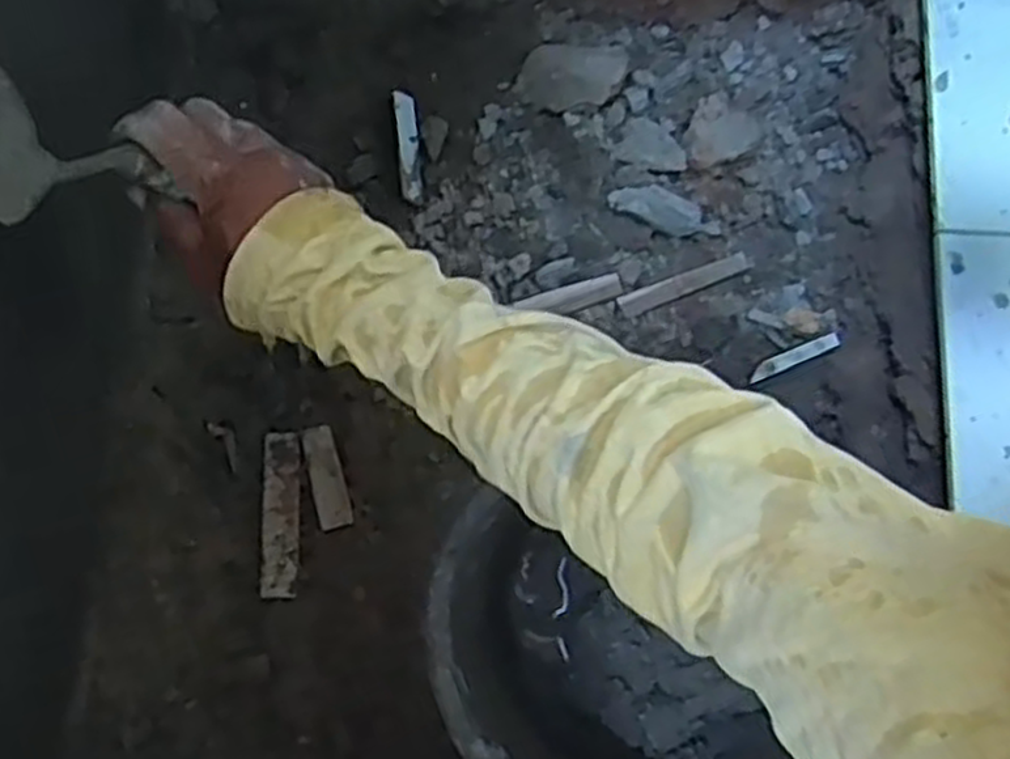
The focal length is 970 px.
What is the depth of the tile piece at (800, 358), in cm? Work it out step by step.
Opposite edges: (749, 378), (839, 338)
Actual span ≈ 7.2 cm
Apparent span = √((839 - 749)² + (378 - 338)²) = 98 px
Depth = focal length × actual span / apparent span = 970 × 7.2 / 98 = 71.3 cm
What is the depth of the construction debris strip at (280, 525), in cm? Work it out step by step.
Opposite edges: (282, 432), (278, 598)
Actual span ≈ 11.9 cm
Apparent span = √((282 - 278)² + (598 - 432)²) = 166 px
Depth = focal length × actual span / apparent span = 970 × 11.9 / 166 = 69.5 cm
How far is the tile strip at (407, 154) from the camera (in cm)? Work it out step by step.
Opposite edges: (403, 91), (413, 205)
Actual span ≈ 8.7 cm
Apparent span = √((413 - 403)² + (205 - 91)²) = 114 px
Depth = focal length × actual span / apparent span = 970 × 8.7 / 114 = 74.0 cm
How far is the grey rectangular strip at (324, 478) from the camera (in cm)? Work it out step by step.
Opposite edges: (313, 427), (338, 528)
Actual span ≈ 7.6 cm
Apparent span = √((338 - 313)² + (528 - 427)²) = 104 px
Depth = focal length × actual span / apparent span = 970 × 7.6 / 104 = 70.9 cm
